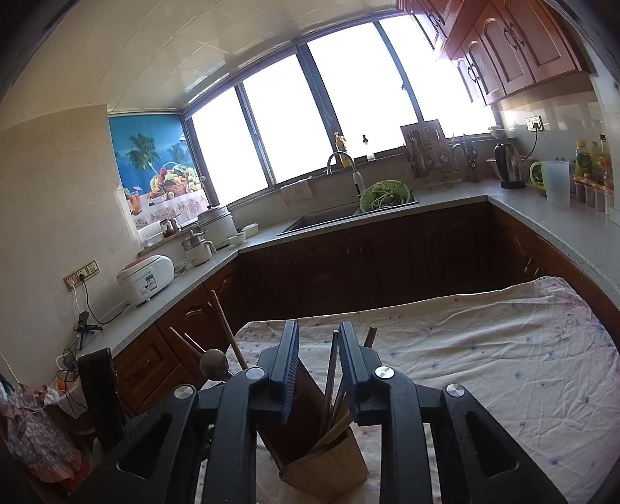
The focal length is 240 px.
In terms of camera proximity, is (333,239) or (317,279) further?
(317,279)

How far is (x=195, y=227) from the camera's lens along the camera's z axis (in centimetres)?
170.2

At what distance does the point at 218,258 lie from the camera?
1.37 m

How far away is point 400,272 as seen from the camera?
1.17m

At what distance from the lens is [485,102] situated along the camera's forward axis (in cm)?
85.3

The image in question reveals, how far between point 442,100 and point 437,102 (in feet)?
0.15

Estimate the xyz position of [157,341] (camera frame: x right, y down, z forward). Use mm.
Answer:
(-686, 327, 835)

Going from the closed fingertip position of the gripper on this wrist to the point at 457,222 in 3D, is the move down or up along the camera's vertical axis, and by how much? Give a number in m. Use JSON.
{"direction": "up", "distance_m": 0.240}

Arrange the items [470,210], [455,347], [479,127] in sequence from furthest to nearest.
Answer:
[479,127]
[470,210]
[455,347]

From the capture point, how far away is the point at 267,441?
0.576 ft

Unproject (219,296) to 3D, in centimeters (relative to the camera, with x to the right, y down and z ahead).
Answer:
(-52.6, 16.6, 124.2)

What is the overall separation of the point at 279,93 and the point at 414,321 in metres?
2.00

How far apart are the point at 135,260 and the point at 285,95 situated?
5.491ft

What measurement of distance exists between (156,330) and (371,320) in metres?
0.91

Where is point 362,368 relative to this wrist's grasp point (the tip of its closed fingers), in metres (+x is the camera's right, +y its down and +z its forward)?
(0.017, 0.002, -0.046)

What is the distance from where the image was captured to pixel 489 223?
89.5 cm

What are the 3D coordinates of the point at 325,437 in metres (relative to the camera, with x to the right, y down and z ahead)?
(0.007, 0.126, 0.143)

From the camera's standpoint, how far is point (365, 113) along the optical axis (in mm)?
1484

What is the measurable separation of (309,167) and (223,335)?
1.41 meters

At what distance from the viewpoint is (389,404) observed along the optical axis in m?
0.07

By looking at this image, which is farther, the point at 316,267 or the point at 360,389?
the point at 316,267

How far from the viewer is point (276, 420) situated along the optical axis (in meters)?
0.07

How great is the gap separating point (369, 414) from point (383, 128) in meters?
1.83

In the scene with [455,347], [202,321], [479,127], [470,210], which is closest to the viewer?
[455,347]

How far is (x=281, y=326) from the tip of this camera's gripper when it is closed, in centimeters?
43.9

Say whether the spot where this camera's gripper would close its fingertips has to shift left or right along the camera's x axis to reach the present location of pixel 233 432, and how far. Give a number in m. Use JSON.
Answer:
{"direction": "left", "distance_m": 0.024}

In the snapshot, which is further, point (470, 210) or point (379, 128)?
point (379, 128)
